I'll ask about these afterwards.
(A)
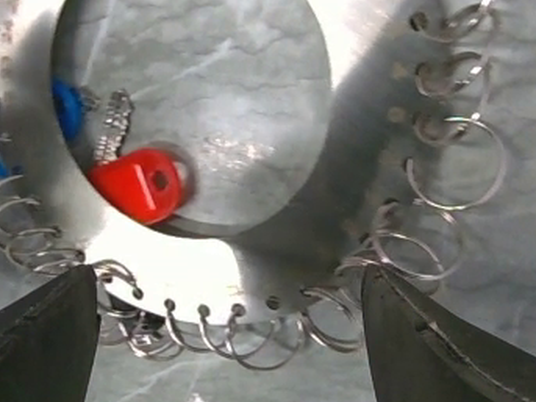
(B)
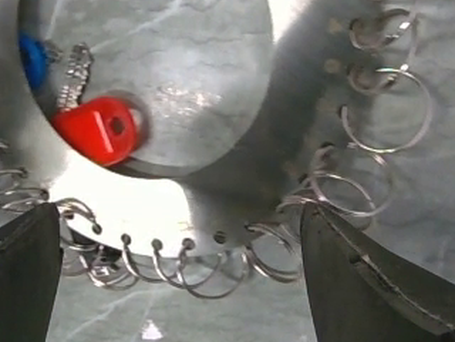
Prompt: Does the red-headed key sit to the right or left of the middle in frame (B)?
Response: left

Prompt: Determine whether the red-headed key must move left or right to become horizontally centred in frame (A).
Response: right

